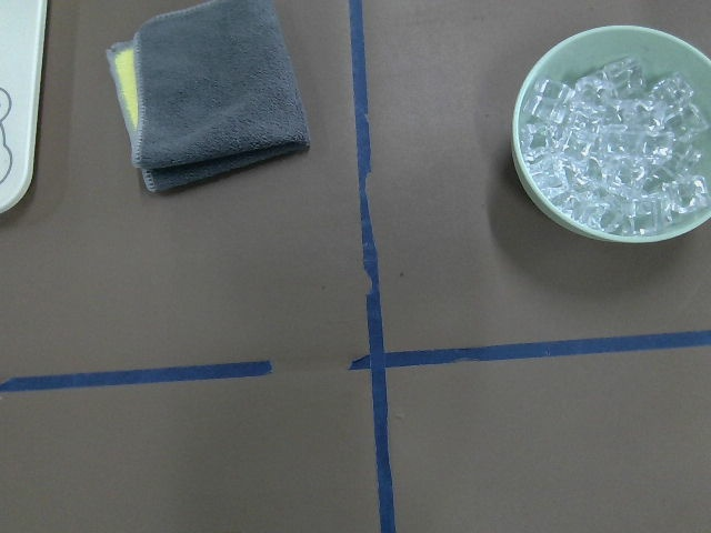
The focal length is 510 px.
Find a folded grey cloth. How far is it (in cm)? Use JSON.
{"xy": [212, 96], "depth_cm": 36.7}
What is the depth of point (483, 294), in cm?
35.0
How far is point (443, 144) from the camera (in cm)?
36.7
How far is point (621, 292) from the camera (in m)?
0.345
